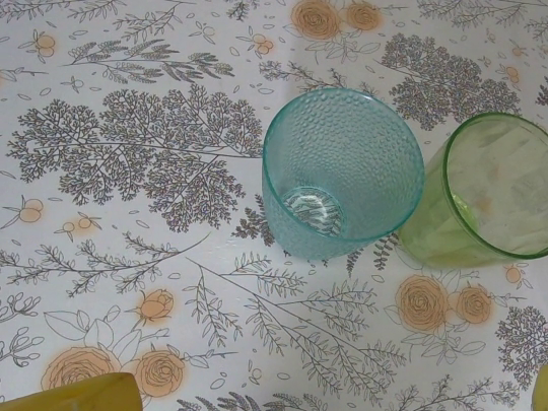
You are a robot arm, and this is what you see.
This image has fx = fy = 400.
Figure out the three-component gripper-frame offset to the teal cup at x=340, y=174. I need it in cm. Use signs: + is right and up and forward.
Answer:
[+0.5, +0.1, +17.9]
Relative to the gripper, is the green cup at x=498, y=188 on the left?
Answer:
No.
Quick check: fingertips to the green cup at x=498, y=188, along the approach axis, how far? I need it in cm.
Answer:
18.2
